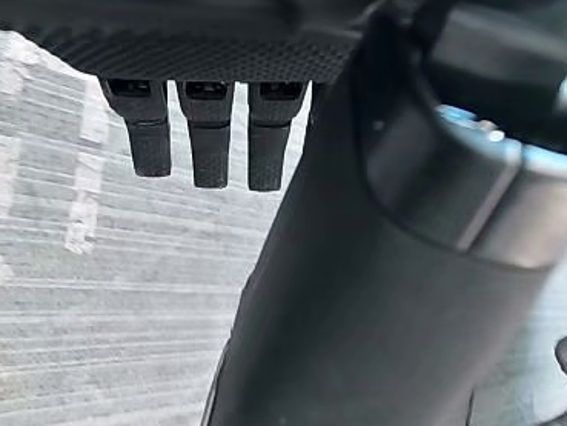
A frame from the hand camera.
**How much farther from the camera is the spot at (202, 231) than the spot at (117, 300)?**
approx. 0.138 m

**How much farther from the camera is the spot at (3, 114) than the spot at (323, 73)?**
approx. 0.512 m

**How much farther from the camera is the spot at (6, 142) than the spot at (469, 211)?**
approx. 0.548 m

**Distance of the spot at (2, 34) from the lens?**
approx. 0.594 m

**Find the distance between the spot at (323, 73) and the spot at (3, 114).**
approx. 0.651 m

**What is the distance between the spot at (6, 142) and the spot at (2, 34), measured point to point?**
approx. 0.147 m

